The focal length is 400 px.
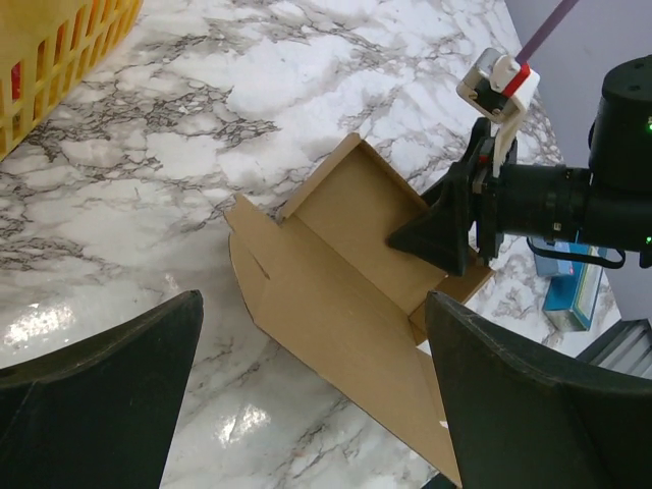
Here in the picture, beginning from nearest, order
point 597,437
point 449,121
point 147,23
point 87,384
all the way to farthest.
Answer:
point 597,437 → point 87,384 → point 147,23 → point 449,121

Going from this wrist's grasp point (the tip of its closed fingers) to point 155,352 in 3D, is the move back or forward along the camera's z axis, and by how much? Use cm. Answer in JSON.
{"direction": "back", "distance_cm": 4.0}

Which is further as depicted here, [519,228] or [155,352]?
[519,228]

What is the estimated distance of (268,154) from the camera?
0.379 m

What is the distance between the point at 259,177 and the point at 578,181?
0.257 m

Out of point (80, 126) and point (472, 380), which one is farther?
point (80, 126)

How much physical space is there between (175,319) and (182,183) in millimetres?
230

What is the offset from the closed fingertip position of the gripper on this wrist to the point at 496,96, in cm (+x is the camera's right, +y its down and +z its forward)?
(11.7, -11.9, 11.1)

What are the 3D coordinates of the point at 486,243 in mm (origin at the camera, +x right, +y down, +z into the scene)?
(126, -4, 317)

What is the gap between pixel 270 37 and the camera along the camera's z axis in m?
0.412

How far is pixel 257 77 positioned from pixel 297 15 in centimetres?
10.8

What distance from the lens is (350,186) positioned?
36.3cm

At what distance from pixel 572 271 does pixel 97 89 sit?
607 mm

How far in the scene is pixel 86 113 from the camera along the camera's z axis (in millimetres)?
301

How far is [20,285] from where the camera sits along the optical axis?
0.842 feet

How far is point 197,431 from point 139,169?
0.673 ft

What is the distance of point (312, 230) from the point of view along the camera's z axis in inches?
14.74

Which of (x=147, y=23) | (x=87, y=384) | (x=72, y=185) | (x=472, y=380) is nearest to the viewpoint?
(x=87, y=384)

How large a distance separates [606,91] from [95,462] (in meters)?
0.288

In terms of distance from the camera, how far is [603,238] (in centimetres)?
27.7

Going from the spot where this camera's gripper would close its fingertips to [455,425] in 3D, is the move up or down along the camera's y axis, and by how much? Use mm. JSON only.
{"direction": "down", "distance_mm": 32}

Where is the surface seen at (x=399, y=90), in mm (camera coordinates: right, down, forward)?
(90, -202, 504)

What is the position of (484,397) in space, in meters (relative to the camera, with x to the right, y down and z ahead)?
(0.037, 0.035, 0.093)

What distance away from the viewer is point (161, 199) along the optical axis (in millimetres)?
317

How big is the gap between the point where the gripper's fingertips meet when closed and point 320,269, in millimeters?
170

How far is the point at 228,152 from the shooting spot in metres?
0.357

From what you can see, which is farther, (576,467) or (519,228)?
(519,228)
